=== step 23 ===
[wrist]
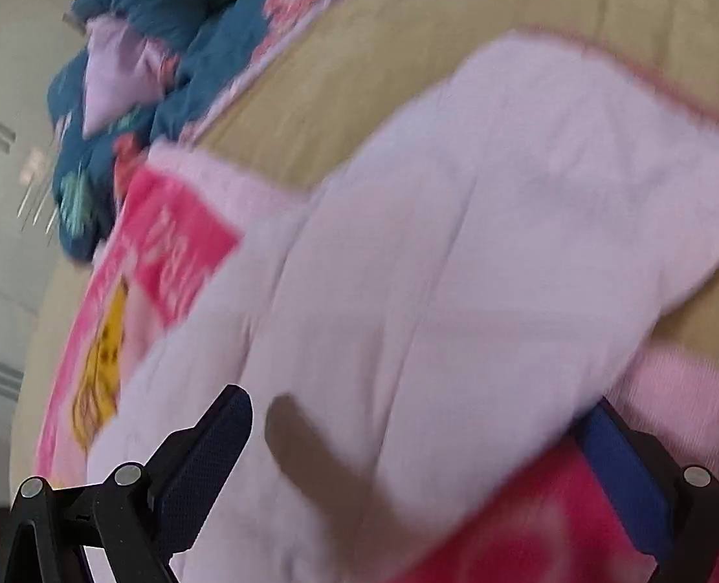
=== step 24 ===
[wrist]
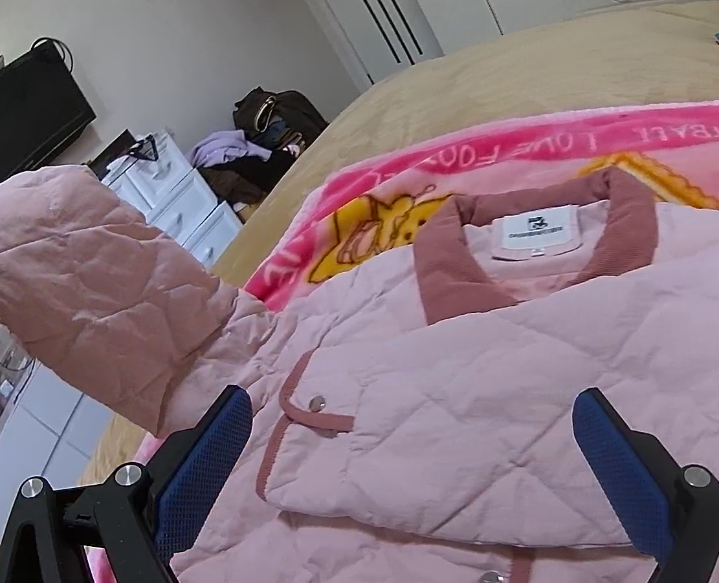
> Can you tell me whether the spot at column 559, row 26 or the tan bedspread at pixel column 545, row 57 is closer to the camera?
the tan bedspread at pixel column 545, row 57
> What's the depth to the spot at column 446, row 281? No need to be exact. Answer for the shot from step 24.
35 cm
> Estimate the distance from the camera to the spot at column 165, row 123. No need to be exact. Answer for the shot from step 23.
49 cm
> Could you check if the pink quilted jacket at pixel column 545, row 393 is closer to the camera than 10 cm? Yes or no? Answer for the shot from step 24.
no
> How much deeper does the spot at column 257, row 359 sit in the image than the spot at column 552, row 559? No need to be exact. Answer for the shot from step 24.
25 cm
